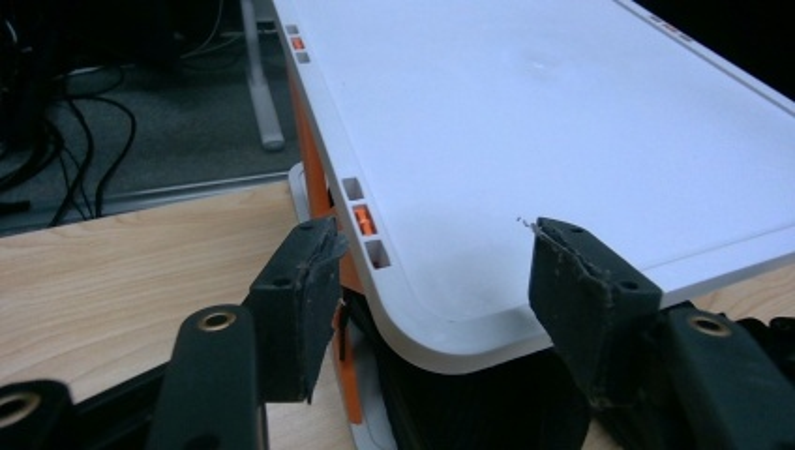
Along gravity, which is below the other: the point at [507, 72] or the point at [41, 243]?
the point at [41, 243]

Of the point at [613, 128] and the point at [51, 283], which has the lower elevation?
the point at [51, 283]

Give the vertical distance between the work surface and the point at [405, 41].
169 mm

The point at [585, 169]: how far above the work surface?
167 mm

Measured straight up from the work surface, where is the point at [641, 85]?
168 mm

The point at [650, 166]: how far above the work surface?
167 mm

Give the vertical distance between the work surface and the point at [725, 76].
169 mm

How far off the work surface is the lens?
267 mm

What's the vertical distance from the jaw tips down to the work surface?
177 mm

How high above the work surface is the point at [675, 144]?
167 mm

